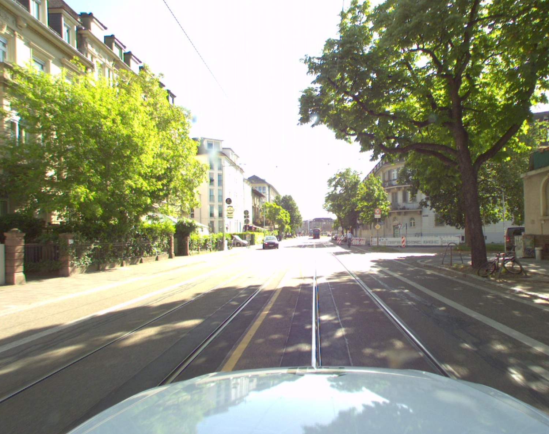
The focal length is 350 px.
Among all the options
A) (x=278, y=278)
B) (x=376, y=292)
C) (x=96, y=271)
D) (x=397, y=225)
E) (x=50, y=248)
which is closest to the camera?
(x=376, y=292)

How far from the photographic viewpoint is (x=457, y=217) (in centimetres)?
2758

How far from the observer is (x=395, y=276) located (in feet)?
39.2

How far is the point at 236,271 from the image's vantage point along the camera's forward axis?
15.6 meters

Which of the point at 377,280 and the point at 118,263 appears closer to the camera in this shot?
the point at 377,280

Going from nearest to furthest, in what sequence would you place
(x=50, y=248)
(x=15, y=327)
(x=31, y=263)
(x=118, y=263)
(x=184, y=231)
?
(x=15, y=327) < (x=31, y=263) < (x=50, y=248) < (x=118, y=263) < (x=184, y=231)

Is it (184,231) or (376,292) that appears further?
(184,231)

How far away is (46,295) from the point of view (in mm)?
10669

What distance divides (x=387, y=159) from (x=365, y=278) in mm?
7747

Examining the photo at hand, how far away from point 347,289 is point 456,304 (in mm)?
3046

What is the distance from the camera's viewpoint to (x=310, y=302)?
26.0 feet

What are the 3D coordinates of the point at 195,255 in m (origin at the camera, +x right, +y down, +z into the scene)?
(-5.88, 2.96, 27.80)

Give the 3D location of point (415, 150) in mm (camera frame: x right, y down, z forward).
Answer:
(6464, -2973, 15598)

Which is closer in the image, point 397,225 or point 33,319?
point 33,319

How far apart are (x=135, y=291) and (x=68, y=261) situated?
567 cm

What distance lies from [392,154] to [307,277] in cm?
849

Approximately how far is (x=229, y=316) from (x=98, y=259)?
12.1m

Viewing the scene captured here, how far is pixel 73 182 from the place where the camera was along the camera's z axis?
50.8 feet

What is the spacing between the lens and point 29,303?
946cm

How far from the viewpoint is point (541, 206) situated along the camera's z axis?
15.1 meters

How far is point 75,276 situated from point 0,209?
840 cm

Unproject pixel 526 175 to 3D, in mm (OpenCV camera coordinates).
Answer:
(12306, -1982, 16101)

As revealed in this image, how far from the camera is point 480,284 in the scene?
10.0 meters
